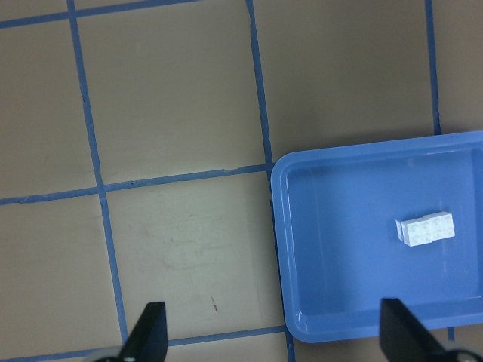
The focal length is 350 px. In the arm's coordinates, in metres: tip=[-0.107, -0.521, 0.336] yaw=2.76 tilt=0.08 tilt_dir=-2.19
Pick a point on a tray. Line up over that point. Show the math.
Tray: at (341, 197)
Going straight down, the gripper lands at: (249, 214)
Error right in the picture ≈ 0.132 m
Error up in the picture ≈ 0.021 m
Picture right, in the arm's axes = (cos(yaw), sin(yaw)) = (cos(2.76), sin(2.76)) = (-0.928, 0.372)
Picture up, in the arm's axes = (-sin(yaw), cos(yaw)) = (-0.372, -0.928)
Move = error right × picture right + error up × picture up = 0.132 × (-0.928, 0.372) + 0.021 × (-0.372, -0.928) = (-0.130, 0.030) m
New position = tip + move = (-0.107, -0.521) + (-0.130, 0.030) = (-0.237, -0.491) m
Length of the move = √((-0.130)² + 0.030²) = 0.133 m
Lined up already (within 0.02 m)? 0.133 ≥ 0.02, so no
